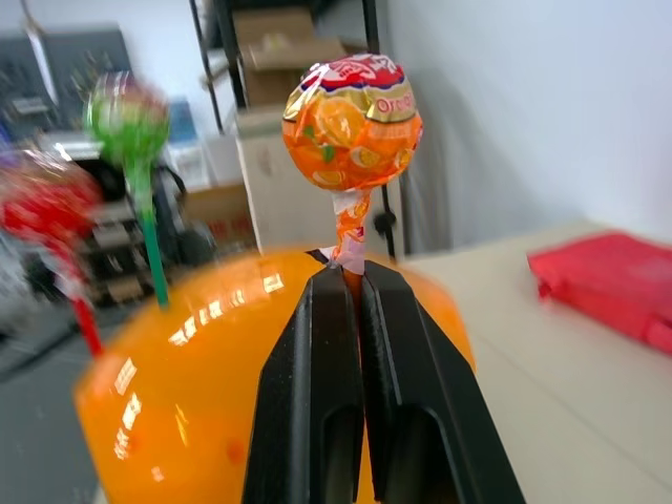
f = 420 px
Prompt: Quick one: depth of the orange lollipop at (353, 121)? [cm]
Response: 9.0 centimetres

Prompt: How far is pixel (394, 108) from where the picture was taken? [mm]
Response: 91 millimetres

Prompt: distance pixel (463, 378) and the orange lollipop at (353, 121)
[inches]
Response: 2.2 inches

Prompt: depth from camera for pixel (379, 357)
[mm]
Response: 65 millimetres

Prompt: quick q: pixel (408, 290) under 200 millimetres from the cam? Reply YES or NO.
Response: YES

